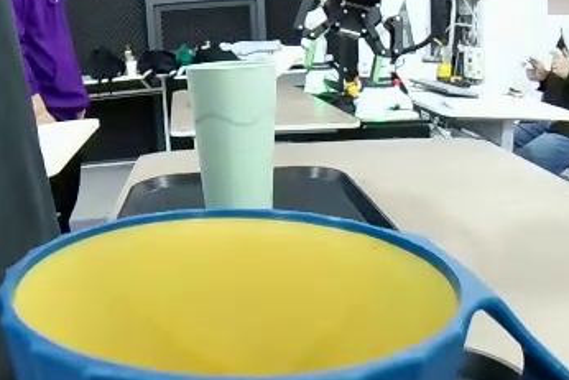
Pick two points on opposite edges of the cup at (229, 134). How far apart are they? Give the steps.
Real span ≈ 7.3 cm
Edge pixels: (196, 134), (273, 134)
Apparent span = 273 - 196 = 77 px
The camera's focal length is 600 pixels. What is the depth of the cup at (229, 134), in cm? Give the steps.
Depth = focal length × real span / apparent span = 600 × 7.3 / 77 = 56.9 cm
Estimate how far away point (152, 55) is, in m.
4.03
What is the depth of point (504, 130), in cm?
193.1
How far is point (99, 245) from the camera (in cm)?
11.6
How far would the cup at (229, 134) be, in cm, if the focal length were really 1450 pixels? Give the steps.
Depth = focal length × real span / apparent span = 1450 × 7.3 / 77 = 137.5 cm
